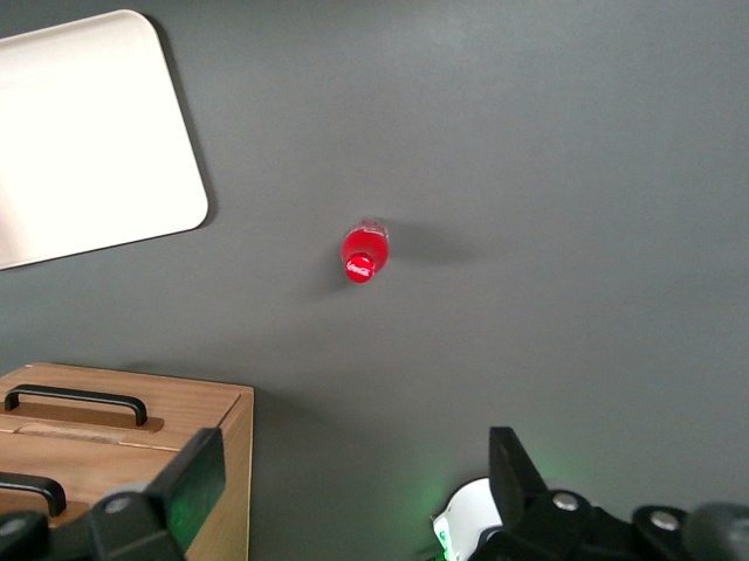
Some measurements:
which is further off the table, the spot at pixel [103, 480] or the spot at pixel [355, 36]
The spot at pixel [103, 480] is higher.
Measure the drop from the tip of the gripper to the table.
I'd estimate 0.458 meters.
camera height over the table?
The camera is at 0.593 meters.
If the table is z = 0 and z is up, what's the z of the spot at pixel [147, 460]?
Its height is 0.189 meters.
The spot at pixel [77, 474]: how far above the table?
Its height is 0.213 meters.
